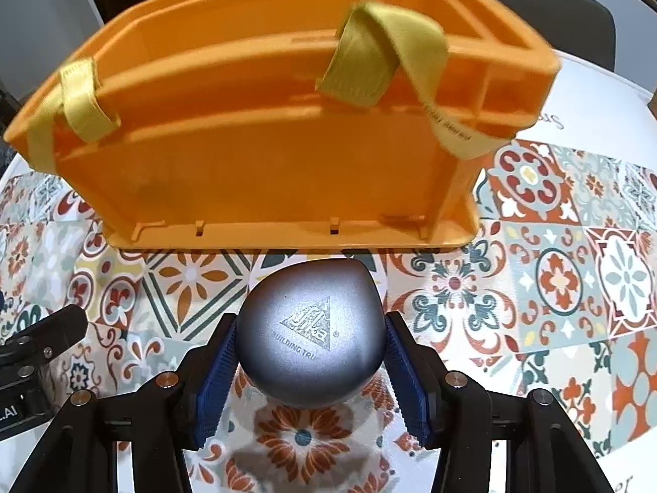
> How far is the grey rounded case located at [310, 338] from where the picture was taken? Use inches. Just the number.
3.8
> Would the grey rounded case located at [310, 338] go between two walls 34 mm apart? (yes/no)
no
